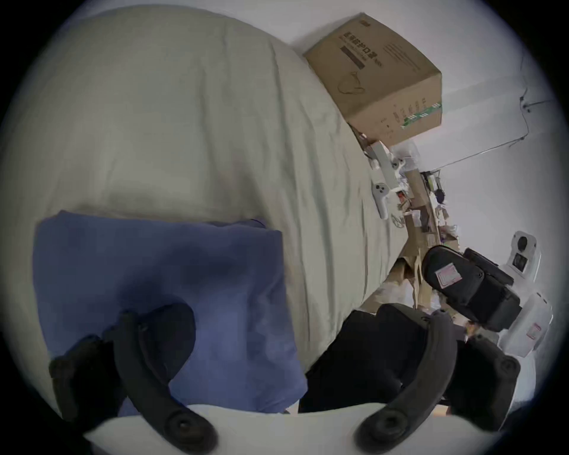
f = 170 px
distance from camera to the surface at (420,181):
1.298 metres
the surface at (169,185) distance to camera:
0.125 metres
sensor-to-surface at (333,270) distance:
0.252 metres
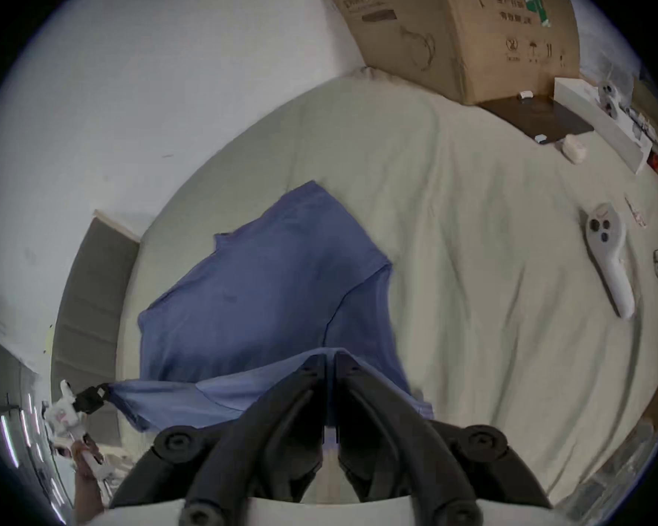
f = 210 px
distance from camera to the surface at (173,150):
0.693 metres
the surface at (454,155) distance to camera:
0.245 metres
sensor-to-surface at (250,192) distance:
0.419 metres
